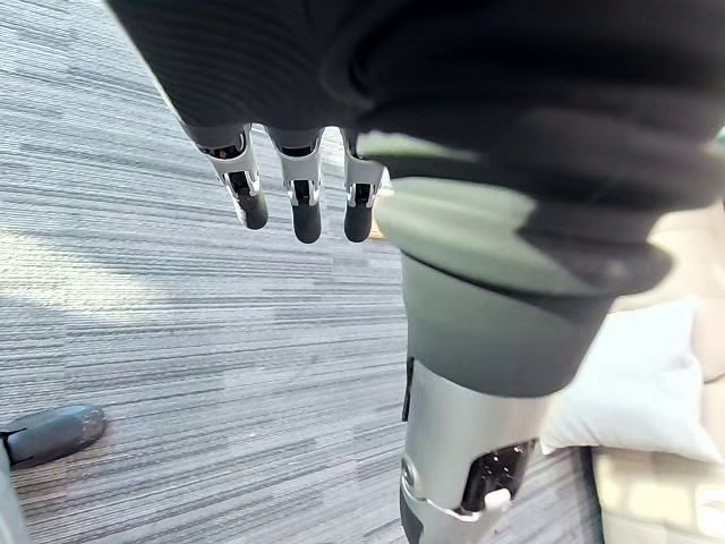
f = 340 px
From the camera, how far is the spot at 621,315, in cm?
Approximately 99.7 cm.
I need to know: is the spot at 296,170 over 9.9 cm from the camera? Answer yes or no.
Yes
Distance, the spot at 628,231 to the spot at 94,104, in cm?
~75.3 cm
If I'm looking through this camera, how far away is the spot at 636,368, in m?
Close to 0.963 m.
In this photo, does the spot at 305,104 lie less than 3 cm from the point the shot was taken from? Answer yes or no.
No
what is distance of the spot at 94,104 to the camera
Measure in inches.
Somewhere near 21.8 in.
